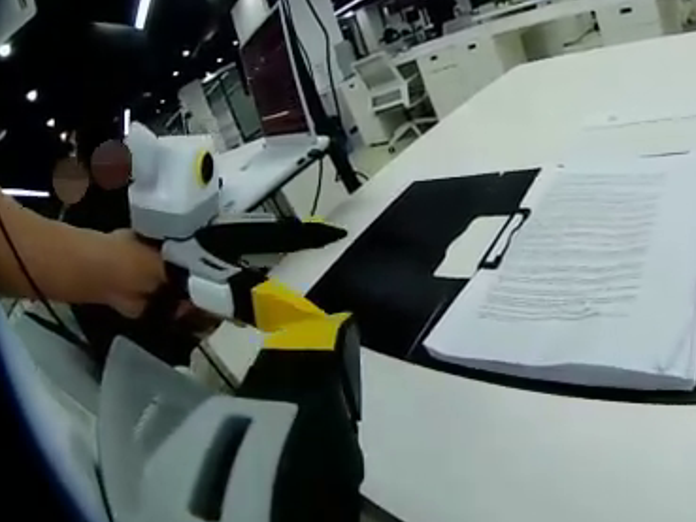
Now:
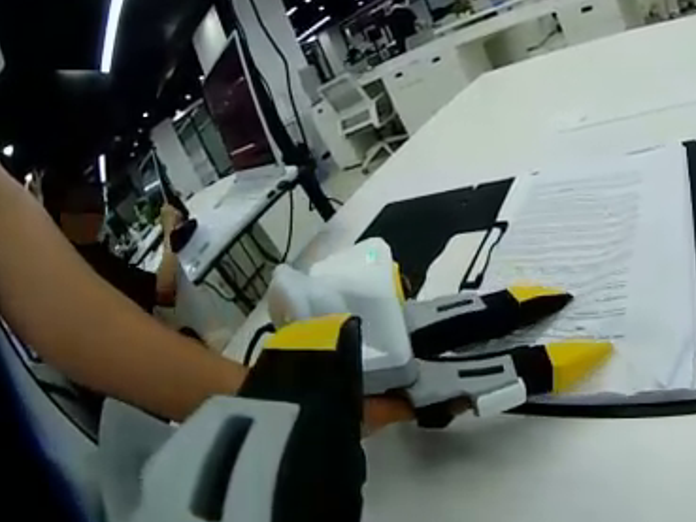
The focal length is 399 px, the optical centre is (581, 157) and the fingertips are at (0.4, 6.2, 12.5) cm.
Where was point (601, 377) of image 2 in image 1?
[603, 361]
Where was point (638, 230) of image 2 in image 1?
[654, 228]
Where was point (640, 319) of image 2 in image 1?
[646, 309]
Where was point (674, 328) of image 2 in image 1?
[676, 322]
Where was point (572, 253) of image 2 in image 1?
[588, 244]
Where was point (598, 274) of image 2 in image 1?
[612, 266]
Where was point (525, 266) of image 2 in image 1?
[542, 252]
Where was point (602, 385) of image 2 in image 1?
[604, 369]
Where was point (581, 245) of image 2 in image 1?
[598, 238]
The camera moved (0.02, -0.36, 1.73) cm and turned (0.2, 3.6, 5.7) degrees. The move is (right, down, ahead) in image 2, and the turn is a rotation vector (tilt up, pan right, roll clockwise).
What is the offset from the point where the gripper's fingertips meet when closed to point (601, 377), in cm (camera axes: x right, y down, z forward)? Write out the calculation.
Same point in image 1: (603, 361)
Lens distortion: too large to triangulate
Depth: about 22.2 cm
Right of the camera: about 1.2 cm
Down from the camera: about 13.8 cm
From the fingertips = (right, down, depth) - fingertips = (1.2, 13.8, 22.2) - (0.4, 6.2, 12.5) = (0.8, 7.6, 9.7) cm
If I closed now, would that point be between the fingertips? no
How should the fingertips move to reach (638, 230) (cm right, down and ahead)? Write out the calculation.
Same point in image 1: (654, 228)
Lens distortion: small
Corrected for the turn = (654, 228) rotated by (-0.2, -3.6, -5.7) degrees = (635, 222)
Disparity in y = 222 - 230 = -8 px, too small to triangulate
Depth: about 33.7 cm
Right of the camera: about 4.9 cm
Down from the camera: about 6.3 cm
From the fingertips = (right, down, depth) - fingertips = (4.9, 6.3, 33.7) - (0.4, 6.2, 12.5) = (4.5, 0.1, 21.2) cm
If I closed now, would that point be between the fingertips? no
